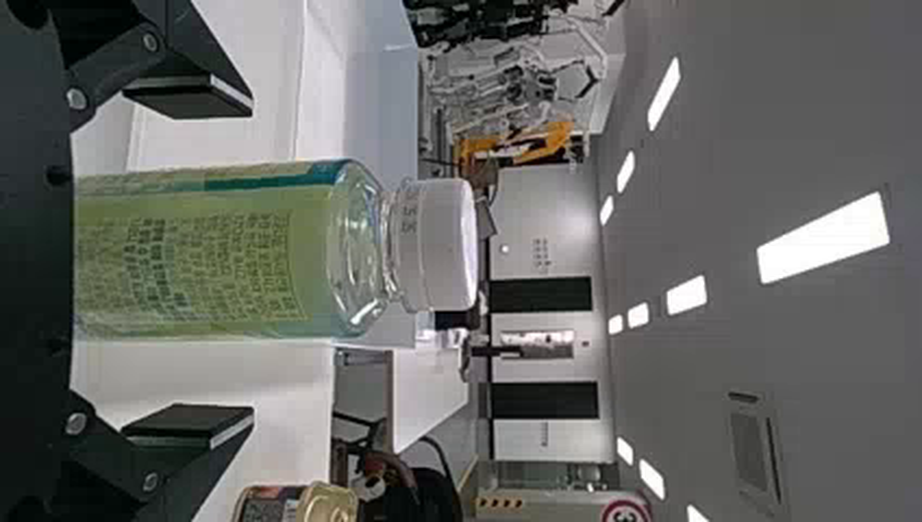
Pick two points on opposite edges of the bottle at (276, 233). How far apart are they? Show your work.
Physical size ≈ 4.9 cm
Opposite edges: (276, 166), (276, 338)
Size in pixels = 338 - 166 = 172 px
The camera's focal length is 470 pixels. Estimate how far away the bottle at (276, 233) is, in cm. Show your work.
Distance from the camera = focal length × physical size / size in pixels = 470 × 4.9 / 172 = 13.4 cm
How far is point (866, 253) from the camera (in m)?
2.32
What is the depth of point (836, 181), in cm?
251.1
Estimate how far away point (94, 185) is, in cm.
13.9
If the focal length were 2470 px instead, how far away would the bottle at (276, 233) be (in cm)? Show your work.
Distance from the camera = focal length × physical size / size in pixels = 2470 × 4.9 / 172 = 70.4 cm
